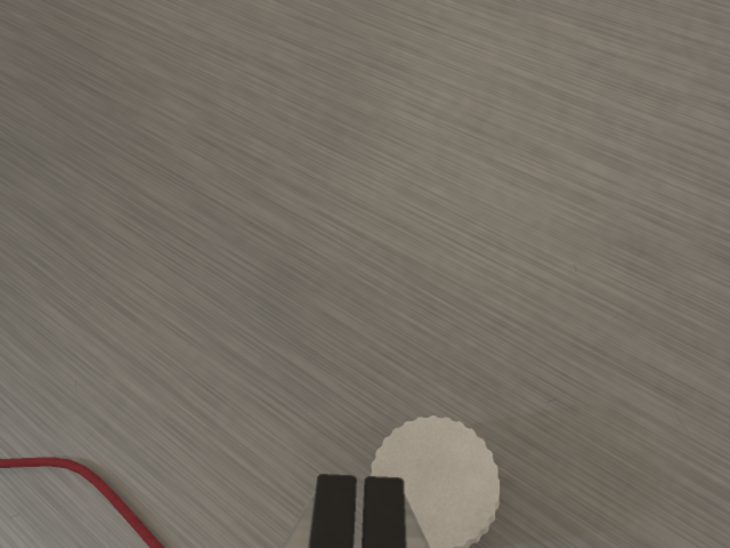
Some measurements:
- The spot at pixel x=437, y=29 is further than the spot at pixel x=706, y=299 by how much?
- approx. 8.4 cm
- the depth at the spot at pixel x=440, y=53?
- approx. 32.2 cm
- The spot at pixel x=431, y=50 — depth?
- approx. 32.3 cm
- In terms of distance to the camera, which is greater: the spot at pixel x=624, y=542 or the spot at pixel x=75, y=380?
- the spot at pixel x=75, y=380
- how much farther is the spot at pixel x=200, y=140 compared to the cap at x=443, y=478
- approx. 11.7 cm
- I need the actual distance from the cap at x=443, y=478 to the spot at pixel x=200, y=140, not the on-screen one.
- approx. 20.9 cm
